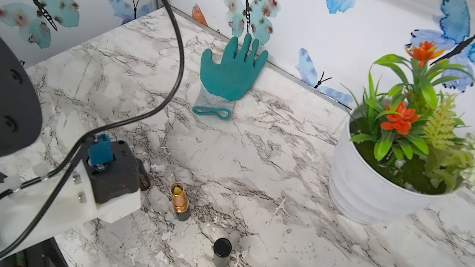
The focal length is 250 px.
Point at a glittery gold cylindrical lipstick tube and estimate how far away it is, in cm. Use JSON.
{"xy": [180, 203], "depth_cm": 28.6}
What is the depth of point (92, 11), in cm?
56.4
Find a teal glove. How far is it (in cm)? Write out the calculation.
Location: (229, 78)
Endpoints: (201, 61), (250, 89)
Apparent span = sqrt((250 - 201)^2 + (89 - 61)^2) = 56 px
True span ≈ 10.9 cm
Distance from the camera = focal length * true span / apparent span = 250 * 10.9 / 56 = 48.7 cm
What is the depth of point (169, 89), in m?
0.462
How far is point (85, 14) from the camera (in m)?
0.557
